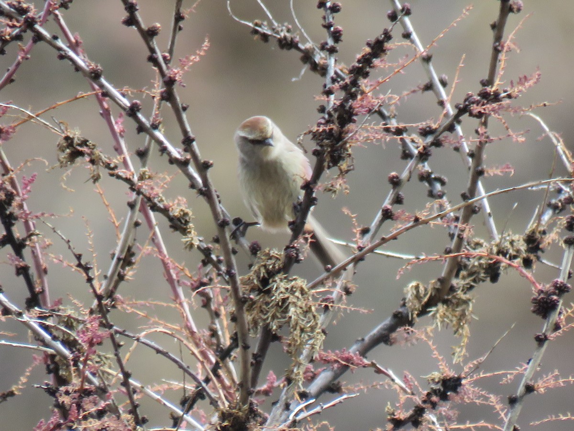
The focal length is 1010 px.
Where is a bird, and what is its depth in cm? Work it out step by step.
Pixel: (276, 182)
Edge pixels: (243, 121), (324, 266)
Size in the image = √((324 - 243)² + (266 - 121)²) = 166 px
True size ≈ 9.8 cm
Distance from the camera = focal length · true size / size in the image = 1010 · 9.8 / 166 = 59.6 cm
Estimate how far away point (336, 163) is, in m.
0.334
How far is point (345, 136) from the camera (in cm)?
33.0
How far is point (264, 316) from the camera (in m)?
0.342
